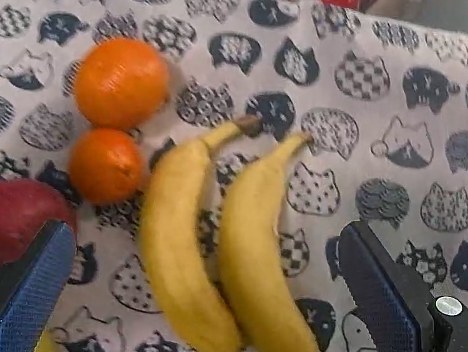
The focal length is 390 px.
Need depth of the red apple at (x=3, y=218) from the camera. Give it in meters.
Estimated at 0.186m.
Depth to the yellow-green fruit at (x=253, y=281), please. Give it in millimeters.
Estimated at 203mm.
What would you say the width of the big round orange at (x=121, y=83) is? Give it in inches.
Around 2.4in, I'd say.
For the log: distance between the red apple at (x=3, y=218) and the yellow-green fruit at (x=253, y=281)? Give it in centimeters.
I'd say 14.3cm.
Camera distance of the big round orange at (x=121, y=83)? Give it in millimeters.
Its depth is about 235mm.
